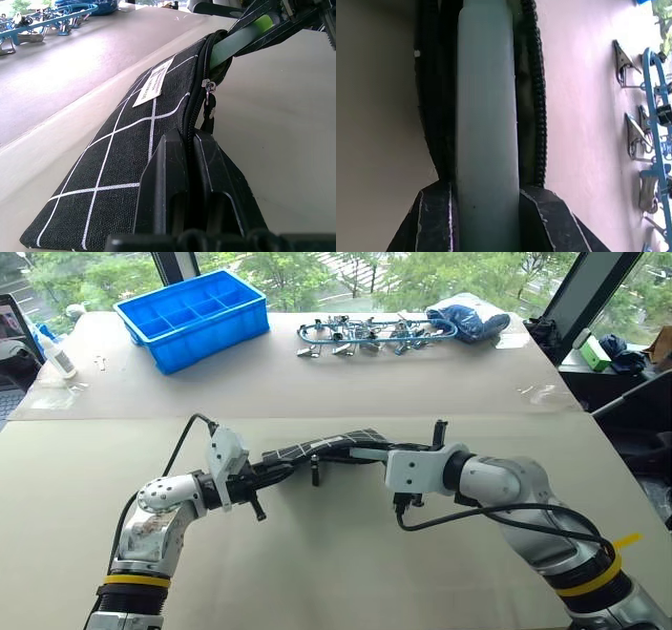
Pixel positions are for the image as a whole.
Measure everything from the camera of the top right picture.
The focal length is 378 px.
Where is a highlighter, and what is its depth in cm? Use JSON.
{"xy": [488, 132], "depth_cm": 8.8}
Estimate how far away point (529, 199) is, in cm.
8.1
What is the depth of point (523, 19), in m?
0.100
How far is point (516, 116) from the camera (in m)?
0.092
